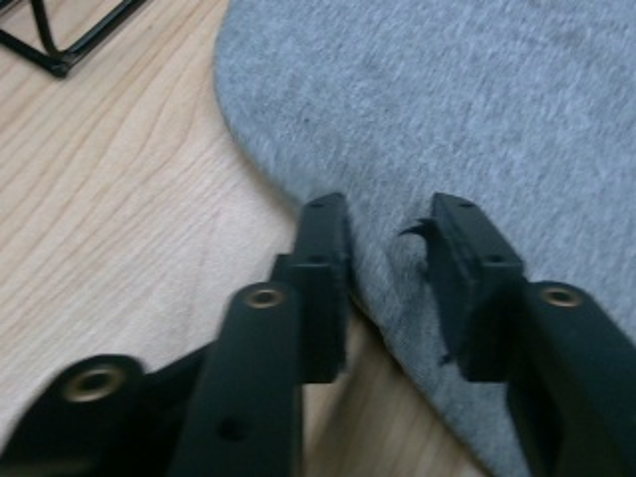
Query: Work out how far point x=551, y=358 is from the camera's viewpoint. (Unit: cm) Round it. Answer in JSON.
Result: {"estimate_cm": 6}
Query: Point x=154, y=20 or point x=607, y=158: which one is nearer the camera? Answer in JSON.
Result: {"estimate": "point x=607, y=158"}
Query: If I'm looking through this camera, how far away is point x=120, y=177, in cm? Round it. Answer in JSON.
Result: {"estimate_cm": 13}
